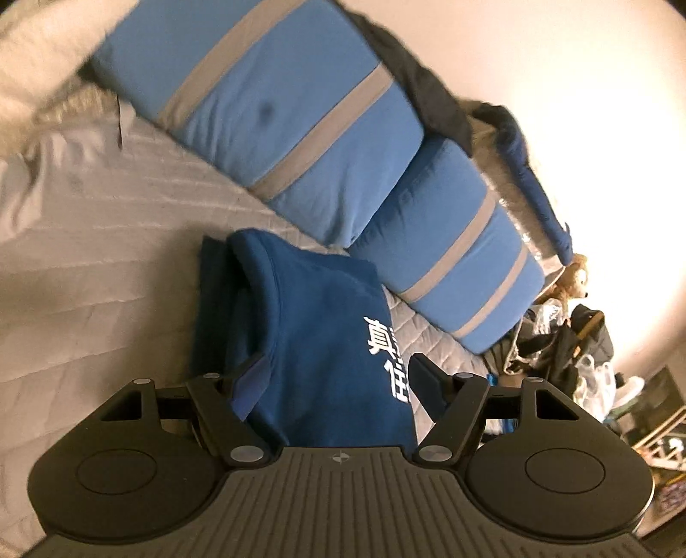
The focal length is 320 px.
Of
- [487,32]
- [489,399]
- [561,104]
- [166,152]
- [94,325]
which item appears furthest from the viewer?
[561,104]

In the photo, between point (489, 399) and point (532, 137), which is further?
point (532, 137)

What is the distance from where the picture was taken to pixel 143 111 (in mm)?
353

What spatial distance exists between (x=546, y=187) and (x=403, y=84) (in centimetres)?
49.0

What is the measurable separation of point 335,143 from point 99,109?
0.366 metres

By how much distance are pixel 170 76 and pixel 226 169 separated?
18.3 centimetres

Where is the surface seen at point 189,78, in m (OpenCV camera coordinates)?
(-0.208, -0.288, 0.336)

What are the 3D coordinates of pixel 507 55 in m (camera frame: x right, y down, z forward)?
(0.495, -0.682, 0.657)

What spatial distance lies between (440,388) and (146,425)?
0.098m

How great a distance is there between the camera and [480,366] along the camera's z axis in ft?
2.812

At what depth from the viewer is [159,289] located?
27.5 centimetres

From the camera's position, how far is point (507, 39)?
0.623 metres

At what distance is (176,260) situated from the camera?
1.029 ft

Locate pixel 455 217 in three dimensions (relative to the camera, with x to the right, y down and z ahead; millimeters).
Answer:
(244, -144, 628)

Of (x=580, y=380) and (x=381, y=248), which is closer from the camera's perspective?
(x=381, y=248)

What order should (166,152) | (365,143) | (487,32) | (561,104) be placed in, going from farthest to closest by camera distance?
1. (561,104)
2. (487,32)
3. (365,143)
4. (166,152)

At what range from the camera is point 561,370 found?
0.846 metres

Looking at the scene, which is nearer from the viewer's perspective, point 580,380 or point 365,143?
point 365,143

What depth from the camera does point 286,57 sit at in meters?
0.372

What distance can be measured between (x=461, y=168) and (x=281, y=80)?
399 mm

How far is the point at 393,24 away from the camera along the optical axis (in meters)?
0.614

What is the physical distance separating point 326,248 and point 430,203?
0.226 meters

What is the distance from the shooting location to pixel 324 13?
1.175ft
